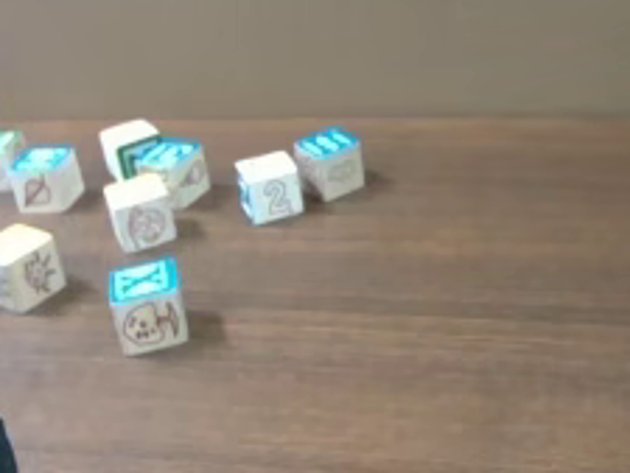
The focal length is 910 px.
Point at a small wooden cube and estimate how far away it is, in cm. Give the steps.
Position in the image: (18, 261)
Edge pixels: (2, 233), (37, 303)
Size in pixels = √((37 − 2)² + (303 − 233)²) = 78 px
Real size ≈ 4.0 cm
Distance from the camera = focal length × real size / size in pixels = 910 × 4.0 / 78 = 46.7 cm
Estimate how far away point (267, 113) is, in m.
0.672
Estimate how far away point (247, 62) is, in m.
0.655
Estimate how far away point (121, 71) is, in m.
0.671
